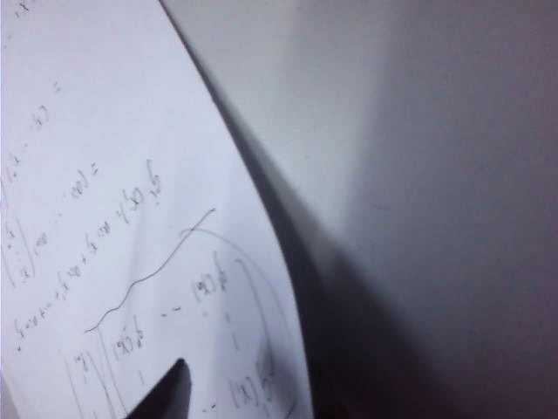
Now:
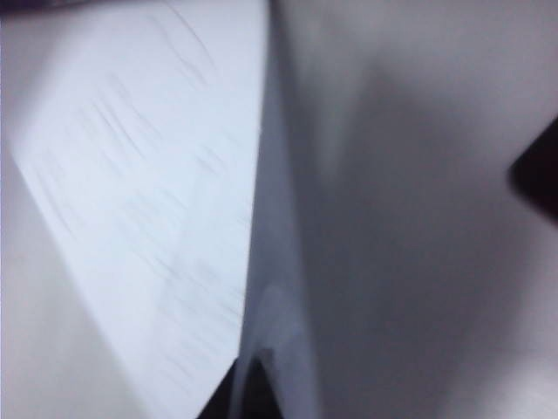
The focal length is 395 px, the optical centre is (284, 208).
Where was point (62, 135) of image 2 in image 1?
out of view
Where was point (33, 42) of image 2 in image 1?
out of view
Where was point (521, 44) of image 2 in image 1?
out of view
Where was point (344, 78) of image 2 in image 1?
out of view
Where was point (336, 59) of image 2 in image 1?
out of view
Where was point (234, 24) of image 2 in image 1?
out of view
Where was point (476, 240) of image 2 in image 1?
out of view
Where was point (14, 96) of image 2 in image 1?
out of view
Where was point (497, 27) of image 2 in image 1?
out of view
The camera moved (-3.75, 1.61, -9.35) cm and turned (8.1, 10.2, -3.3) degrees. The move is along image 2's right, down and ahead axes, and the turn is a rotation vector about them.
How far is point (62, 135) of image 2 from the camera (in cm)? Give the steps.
Same point in image 1: out of view, so can't triangulate
Depth: about 28.3 cm
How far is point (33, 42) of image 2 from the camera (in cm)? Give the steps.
Same point in image 1: out of view, so can't triangulate
Depth: about 30.1 cm
